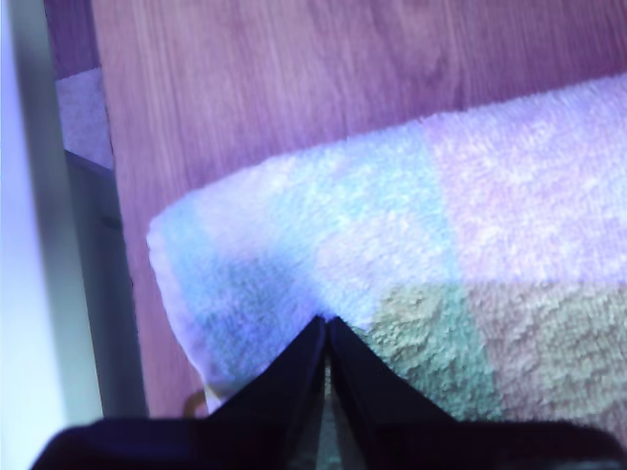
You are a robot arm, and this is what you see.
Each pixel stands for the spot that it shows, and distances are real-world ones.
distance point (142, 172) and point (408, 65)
9.4 cm.

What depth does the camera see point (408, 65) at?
13.6 cm.

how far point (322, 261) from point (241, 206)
3.1 cm.

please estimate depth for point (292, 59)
14.4 cm.

